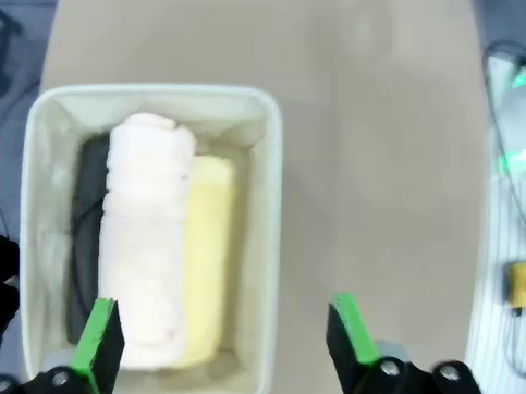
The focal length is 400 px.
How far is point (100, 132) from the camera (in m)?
0.376
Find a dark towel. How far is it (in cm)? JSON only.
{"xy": [86, 225], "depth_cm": 36.1}
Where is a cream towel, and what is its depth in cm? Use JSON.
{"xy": [146, 237], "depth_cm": 31.3}
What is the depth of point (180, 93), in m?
0.330
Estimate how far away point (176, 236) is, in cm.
33.2
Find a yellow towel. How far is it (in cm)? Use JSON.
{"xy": [208, 246], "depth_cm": 37.2}
